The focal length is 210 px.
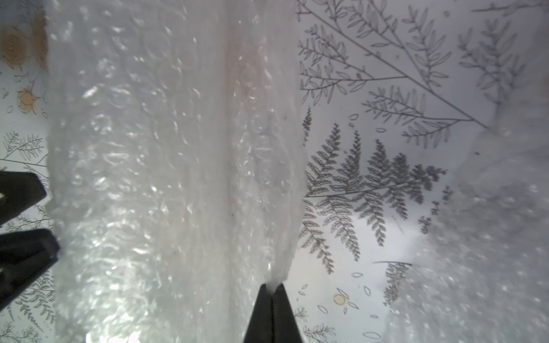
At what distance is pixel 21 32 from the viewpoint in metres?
0.162

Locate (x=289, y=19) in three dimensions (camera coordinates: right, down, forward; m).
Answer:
(0.008, -0.081, 0.122)

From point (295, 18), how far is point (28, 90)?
0.727 ft

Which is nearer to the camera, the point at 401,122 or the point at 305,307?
the point at 401,122

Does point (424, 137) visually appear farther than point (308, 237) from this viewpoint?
No

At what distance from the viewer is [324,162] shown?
0.132 metres

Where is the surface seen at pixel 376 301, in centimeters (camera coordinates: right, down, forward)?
(6.6, 7.9, 13.9)

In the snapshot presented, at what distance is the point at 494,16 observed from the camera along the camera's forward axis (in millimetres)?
105

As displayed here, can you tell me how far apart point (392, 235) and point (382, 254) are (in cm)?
1.3

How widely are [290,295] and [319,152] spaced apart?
0.322 ft

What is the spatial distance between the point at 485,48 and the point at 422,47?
0.028m

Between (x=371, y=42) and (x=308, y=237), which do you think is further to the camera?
(x=308, y=237)

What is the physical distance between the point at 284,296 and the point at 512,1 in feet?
0.536

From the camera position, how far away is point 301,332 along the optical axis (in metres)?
0.155

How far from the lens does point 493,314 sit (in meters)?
0.123

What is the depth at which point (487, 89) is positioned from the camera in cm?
11.0

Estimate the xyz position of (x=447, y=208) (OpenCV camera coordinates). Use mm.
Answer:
(97, 20, 121)

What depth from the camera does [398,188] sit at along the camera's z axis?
12.5 centimetres

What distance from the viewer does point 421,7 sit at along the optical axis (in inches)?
4.33

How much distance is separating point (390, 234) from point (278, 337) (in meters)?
0.096

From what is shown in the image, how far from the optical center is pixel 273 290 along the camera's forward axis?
0.087 m
